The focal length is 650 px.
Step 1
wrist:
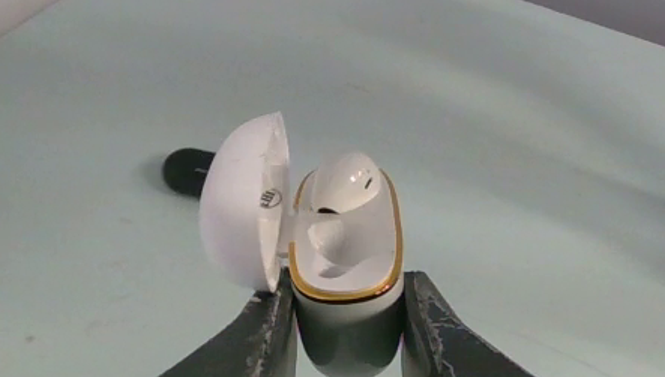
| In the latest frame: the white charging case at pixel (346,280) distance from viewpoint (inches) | 5 |
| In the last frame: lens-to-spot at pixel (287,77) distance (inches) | 24 |
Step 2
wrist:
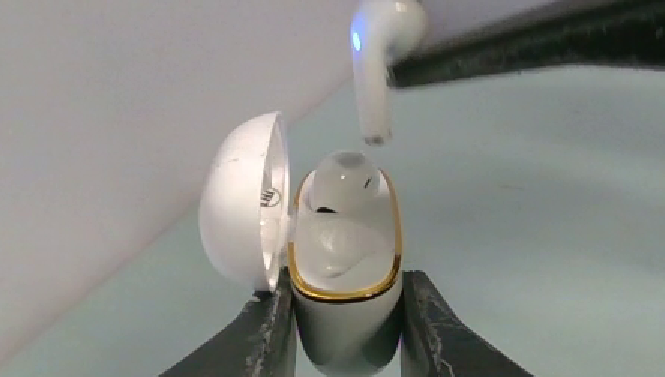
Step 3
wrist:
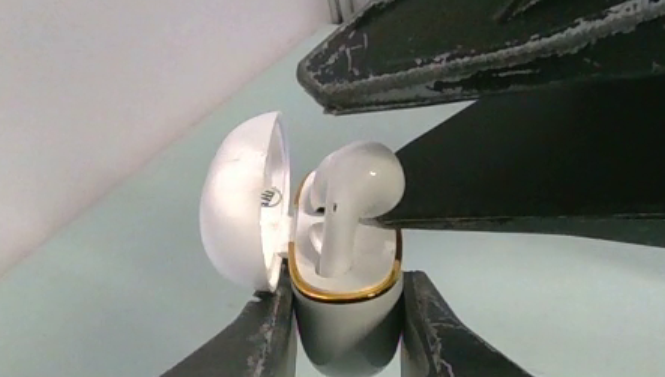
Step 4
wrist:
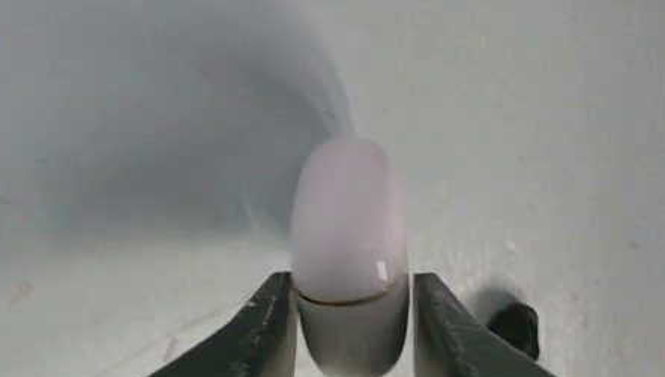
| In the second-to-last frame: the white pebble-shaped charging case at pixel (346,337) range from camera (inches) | 5 |
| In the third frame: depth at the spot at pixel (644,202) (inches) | 4 |
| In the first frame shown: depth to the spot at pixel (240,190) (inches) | 5 |
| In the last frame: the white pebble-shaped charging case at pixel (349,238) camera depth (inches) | 5 |
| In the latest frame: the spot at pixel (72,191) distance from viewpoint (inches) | 5 |
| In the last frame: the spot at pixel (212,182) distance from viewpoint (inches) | 6 |
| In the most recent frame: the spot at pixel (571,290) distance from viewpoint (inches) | 10 |
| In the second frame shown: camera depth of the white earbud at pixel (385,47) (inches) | 5 |
